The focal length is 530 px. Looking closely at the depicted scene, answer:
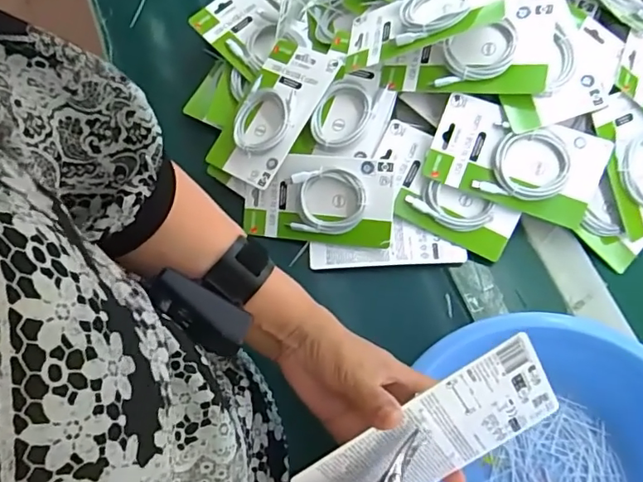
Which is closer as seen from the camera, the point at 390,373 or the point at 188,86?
the point at 390,373

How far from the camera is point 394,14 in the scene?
630 mm

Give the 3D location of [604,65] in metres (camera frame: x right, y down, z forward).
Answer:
(0.325, -0.201, 0.607)

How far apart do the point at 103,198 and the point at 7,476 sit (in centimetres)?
21.4

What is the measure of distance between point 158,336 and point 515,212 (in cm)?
47.5

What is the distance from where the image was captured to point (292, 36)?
27.17 inches

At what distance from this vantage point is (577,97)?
572 mm

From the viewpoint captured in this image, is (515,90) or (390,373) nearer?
(390,373)

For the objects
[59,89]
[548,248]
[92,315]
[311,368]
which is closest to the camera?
[92,315]

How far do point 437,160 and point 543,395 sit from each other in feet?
1.001

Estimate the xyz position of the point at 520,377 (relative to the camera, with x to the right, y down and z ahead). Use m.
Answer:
(0.136, 0.093, 0.360)

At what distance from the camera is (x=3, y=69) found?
29.1 cm

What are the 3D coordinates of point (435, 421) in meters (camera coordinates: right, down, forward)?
(0.077, 0.122, 0.357)

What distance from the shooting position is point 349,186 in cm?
61.1

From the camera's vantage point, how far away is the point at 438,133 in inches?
23.99

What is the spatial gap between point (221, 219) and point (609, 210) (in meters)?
0.473

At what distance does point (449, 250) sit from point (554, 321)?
0.161 metres

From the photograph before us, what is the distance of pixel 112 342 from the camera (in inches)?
8.07

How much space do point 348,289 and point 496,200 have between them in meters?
0.199

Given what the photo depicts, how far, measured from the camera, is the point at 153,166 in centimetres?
33.4

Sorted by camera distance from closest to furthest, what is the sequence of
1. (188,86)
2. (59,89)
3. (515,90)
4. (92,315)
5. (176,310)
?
(92,315) < (59,89) < (176,310) < (515,90) < (188,86)

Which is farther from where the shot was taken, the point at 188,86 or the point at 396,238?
the point at 188,86

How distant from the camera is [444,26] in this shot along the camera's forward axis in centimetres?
56.0
